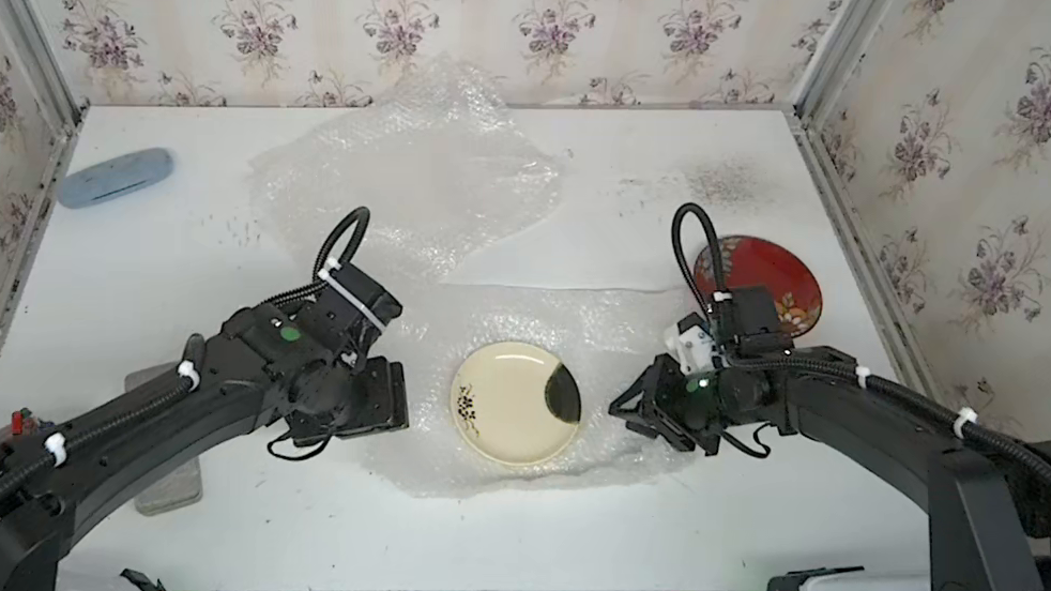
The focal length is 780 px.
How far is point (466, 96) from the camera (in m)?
1.177
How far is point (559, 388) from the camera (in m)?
0.908
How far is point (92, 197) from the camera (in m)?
1.090
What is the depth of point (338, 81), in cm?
122.1
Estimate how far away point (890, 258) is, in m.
1.097
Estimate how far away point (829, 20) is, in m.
1.161
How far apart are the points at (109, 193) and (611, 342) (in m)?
0.705
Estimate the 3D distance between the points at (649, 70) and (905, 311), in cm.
49.1
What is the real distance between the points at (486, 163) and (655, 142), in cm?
28.2
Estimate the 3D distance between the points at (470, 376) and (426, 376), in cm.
5.5
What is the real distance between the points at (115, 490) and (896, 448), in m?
0.512
